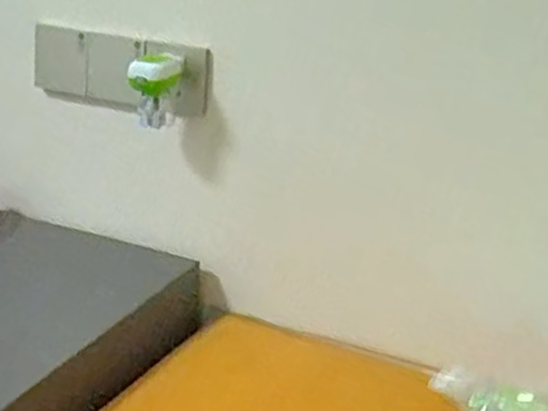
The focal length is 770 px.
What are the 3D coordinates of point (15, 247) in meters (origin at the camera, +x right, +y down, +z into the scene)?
(-0.381, 0.062, 1.119)

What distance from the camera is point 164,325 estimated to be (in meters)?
0.933

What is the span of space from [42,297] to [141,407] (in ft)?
1.495

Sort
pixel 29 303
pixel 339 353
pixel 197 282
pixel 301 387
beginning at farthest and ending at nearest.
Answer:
pixel 29 303, pixel 197 282, pixel 339 353, pixel 301 387

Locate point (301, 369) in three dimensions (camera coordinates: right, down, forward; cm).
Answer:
(3.0, 18.1, 84.7)

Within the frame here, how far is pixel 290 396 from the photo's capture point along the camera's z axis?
0.800m

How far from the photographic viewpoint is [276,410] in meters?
0.775

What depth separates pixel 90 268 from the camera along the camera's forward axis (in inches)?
46.14

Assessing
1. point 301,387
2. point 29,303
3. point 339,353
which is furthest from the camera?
point 29,303

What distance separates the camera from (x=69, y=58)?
3.290ft

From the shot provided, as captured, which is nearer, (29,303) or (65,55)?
(65,55)

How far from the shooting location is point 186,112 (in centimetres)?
96.4

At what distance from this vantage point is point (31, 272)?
1.140 metres

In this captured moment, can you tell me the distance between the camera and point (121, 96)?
102.1 cm

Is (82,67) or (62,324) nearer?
(82,67)

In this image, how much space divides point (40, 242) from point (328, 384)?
523mm

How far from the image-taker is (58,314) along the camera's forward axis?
116.4cm

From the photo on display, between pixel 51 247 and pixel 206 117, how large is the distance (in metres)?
0.342

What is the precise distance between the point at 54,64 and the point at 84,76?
0.045m

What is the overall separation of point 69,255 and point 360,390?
20.87 inches

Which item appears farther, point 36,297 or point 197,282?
point 36,297

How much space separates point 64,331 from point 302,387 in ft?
1.638

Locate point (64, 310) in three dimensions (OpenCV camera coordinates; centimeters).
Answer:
(-32.2, 16.2, 116.9)
